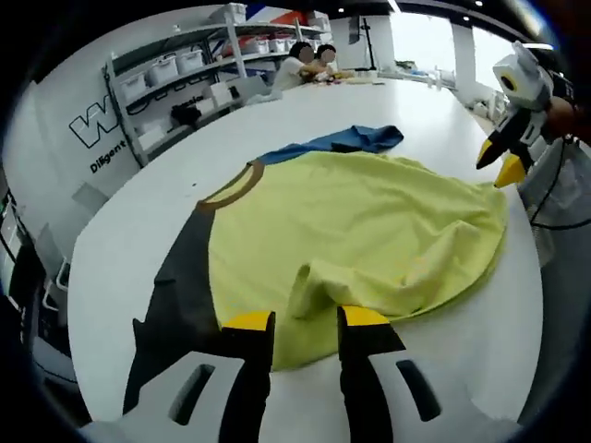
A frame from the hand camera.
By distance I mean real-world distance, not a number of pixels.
Between the spot at column 287, row 73 and the spot at column 291, row 383, how far is it? A rough figure will do. Approximately 2068 millimetres
Estimate the camera's range to the spot at column 313, row 173. A rough figure will do. Approximately 283 millimetres
how far the spot at column 313, row 173 from the spot at column 366, row 269
A rough figure will do. Approximately 168 millimetres
